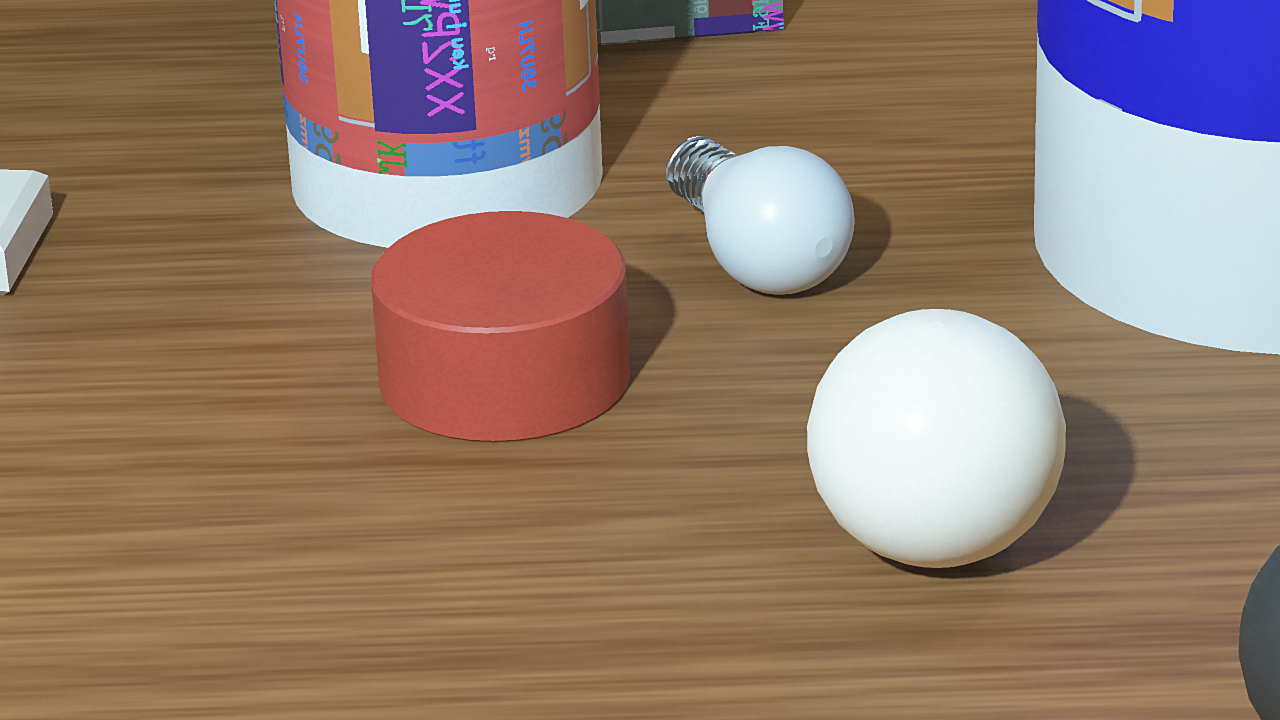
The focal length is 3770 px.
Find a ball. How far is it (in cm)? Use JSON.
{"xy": [936, 438], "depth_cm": 56.1}
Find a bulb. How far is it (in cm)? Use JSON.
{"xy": [767, 212], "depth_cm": 64.9}
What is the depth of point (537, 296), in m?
0.622
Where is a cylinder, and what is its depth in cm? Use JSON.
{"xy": [501, 325], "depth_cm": 61.4}
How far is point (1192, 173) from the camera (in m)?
0.629
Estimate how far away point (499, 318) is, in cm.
61.6
